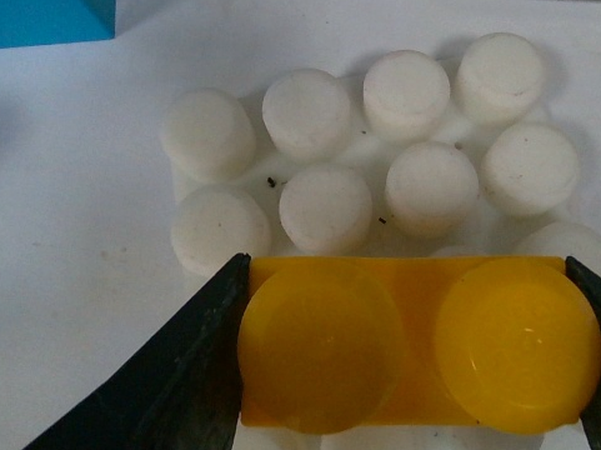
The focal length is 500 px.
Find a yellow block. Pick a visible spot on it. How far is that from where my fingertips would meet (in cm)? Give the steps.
Where the fingertips would meet: at (405, 274), depth ≈ 10.2 cm
Yellow block: at (351, 341), depth ≈ 7.4 cm
Ahead = object depth - fingertip depth = 7.4 - 10.2 = -2.8 cm
Right of the fingertips ≈ -1.1 cm
Down from the fingertips ≈ 0.5 cm
Straight-line distance = sqrt(ahead^2 + right^2 + down^2) = sqrt((-2.8)^2 + (-1.1)^2 + 0.5^2) = 3.0 cm
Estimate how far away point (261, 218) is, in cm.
14.0
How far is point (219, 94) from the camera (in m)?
0.148
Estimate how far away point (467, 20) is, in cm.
18.9
